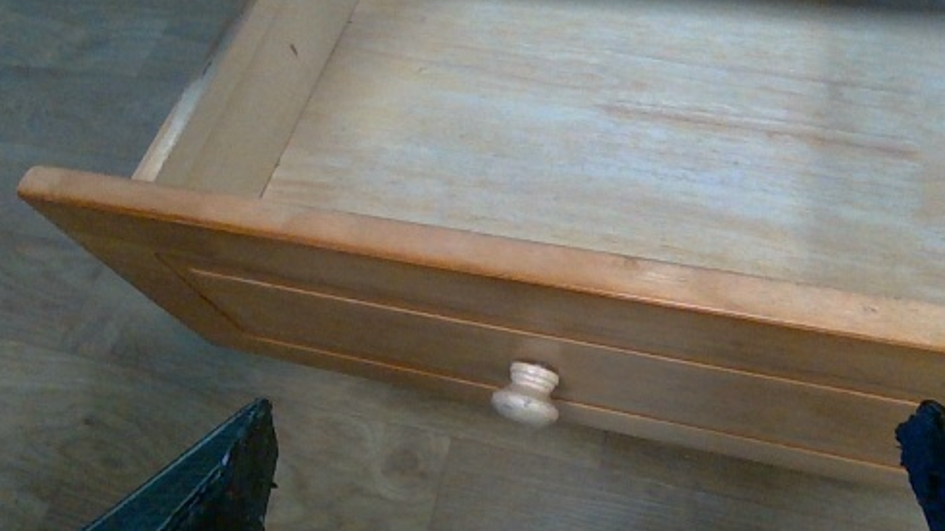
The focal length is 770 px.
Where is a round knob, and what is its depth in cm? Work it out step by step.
Pixel: (526, 392)
Endpoints: (524, 362), (524, 423)
Apparent span = 423 − 362 = 61 px
Actual span ≈ 2.2 cm
Distance from the camera = focal length × actual span ÷ apparent span = 770 × 2.2 ÷ 61 = 27.8 cm
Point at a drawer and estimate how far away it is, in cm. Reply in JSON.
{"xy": [629, 143], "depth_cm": 36.8}
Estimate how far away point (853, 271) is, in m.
0.318
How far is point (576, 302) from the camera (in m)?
0.225
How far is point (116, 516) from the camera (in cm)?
7.5
